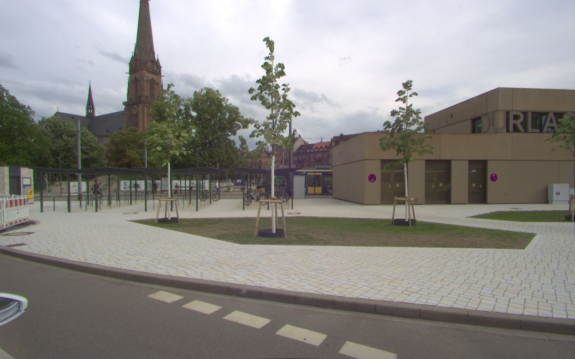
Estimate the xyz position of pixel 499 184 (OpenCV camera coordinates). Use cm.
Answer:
(1413, -1, 1964)

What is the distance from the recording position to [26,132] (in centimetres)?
5725

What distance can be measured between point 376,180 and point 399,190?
5.94 ft

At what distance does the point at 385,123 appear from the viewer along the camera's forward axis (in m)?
12.4

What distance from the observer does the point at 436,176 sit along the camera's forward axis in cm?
1960

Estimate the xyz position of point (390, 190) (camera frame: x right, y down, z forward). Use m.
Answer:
(6.80, 0.32, 19.38)

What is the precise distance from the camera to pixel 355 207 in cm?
1798

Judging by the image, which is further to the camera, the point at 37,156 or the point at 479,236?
the point at 37,156

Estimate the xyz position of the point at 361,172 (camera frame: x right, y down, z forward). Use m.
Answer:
(4.92, -0.81, 19.73)

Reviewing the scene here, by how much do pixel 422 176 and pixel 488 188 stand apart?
4.62 m

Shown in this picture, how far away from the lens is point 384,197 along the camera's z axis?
19.3 meters

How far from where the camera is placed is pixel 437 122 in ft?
86.9

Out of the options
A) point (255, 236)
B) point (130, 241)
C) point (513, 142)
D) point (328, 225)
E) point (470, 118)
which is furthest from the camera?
point (470, 118)

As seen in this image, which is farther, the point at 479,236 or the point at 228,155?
the point at 228,155

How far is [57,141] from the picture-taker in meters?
63.7

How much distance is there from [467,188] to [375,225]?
10.7m

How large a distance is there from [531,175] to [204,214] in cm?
2137

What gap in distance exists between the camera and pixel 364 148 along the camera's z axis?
62.4 ft

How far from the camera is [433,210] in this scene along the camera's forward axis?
659 inches

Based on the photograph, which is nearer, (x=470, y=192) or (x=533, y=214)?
(x=533, y=214)

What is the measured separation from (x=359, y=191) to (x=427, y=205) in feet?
14.4

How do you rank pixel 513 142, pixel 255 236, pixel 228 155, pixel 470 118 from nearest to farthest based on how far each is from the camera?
1. pixel 255 236
2. pixel 513 142
3. pixel 470 118
4. pixel 228 155

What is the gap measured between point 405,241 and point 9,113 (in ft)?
251
